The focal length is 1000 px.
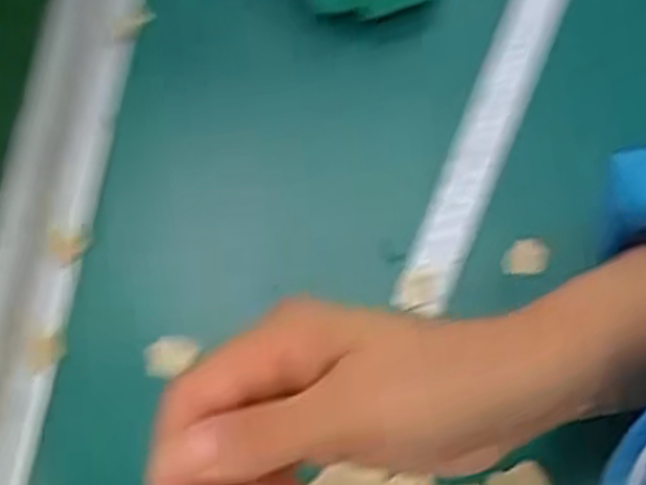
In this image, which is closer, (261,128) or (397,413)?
(397,413)

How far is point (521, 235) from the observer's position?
0.444m

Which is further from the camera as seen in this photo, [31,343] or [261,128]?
[261,128]

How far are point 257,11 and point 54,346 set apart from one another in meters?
0.222

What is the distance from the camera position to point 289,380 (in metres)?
0.304

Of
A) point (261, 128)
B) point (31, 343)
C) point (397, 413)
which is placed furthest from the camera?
point (261, 128)

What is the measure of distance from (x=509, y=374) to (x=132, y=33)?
10.95 inches

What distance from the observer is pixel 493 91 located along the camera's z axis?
0.483 metres

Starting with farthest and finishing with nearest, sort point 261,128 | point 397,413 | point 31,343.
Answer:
point 261,128 → point 31,343 → point 397,413

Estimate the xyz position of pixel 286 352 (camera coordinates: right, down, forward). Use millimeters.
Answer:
(-11, 34, 305)

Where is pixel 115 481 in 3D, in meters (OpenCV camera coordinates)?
(-0.084, 0.097, 0.403)

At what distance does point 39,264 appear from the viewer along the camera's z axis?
0.429m

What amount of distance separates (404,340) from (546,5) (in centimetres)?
26.9

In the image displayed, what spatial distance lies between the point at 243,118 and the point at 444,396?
35.5cm

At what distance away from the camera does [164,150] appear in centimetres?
59.1

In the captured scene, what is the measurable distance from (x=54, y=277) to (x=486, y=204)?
19.2cm

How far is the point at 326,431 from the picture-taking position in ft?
0.964

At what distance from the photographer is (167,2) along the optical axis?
0.491 metres

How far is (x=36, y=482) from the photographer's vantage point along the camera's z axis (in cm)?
39.0

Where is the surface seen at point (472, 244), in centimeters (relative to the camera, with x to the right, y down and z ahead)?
(6.7, 0.1, 44.3)

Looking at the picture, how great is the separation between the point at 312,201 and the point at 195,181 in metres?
0.114

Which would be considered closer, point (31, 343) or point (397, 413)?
point (397, 413)

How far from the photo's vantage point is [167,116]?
0.572 metres
